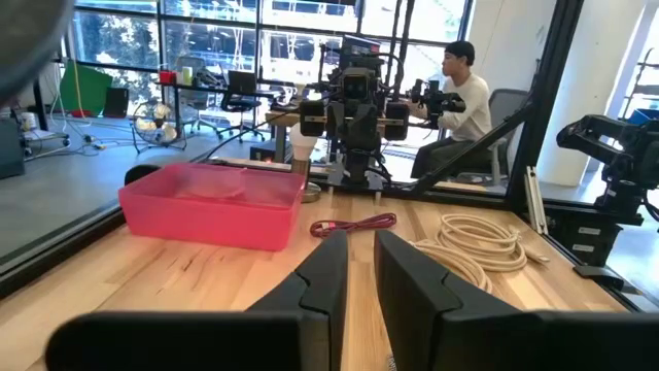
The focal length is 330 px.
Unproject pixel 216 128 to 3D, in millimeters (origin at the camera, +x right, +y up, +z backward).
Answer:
(-1550, 816, -4487)

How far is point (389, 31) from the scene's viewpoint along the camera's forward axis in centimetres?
403.8

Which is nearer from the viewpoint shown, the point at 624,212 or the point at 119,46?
the point at 624,212

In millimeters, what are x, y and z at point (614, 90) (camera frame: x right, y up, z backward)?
(3015, 1053, -3520)

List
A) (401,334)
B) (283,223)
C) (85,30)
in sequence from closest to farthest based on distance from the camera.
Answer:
(401,334) → (283,223) → (85,30)

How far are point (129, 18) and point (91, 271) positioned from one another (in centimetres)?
497.1

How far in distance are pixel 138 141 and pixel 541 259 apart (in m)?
4.548

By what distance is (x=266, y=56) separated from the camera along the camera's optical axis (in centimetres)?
420.4

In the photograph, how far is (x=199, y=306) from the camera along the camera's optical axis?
14.45 inches

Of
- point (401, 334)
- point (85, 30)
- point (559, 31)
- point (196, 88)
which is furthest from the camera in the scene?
point (85, 30)

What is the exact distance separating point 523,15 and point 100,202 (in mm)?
4472

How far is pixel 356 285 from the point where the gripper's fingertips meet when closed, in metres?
0.339

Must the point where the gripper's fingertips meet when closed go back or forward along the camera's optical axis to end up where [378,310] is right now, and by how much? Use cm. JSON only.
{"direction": "forward", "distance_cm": 28.1}

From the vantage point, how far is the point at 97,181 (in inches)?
116.60

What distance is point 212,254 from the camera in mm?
470

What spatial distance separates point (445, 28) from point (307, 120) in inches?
157.34

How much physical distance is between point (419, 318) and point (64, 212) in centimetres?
299.8

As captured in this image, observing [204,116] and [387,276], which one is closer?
[387,276]

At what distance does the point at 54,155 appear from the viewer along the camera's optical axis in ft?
11.529

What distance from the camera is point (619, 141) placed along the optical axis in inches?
29.38

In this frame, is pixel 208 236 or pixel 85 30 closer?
pixel 208 236

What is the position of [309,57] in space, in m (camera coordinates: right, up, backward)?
(-0.281, 1.653, -4.181)

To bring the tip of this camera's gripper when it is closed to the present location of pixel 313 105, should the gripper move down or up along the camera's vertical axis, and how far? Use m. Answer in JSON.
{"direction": "up", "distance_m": 0.165}

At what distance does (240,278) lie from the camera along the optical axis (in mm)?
421

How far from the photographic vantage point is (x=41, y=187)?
8.994 feet

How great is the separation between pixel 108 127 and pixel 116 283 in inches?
203.89

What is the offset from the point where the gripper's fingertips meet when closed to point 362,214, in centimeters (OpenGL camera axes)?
(5.1, -3.2, -54.9)
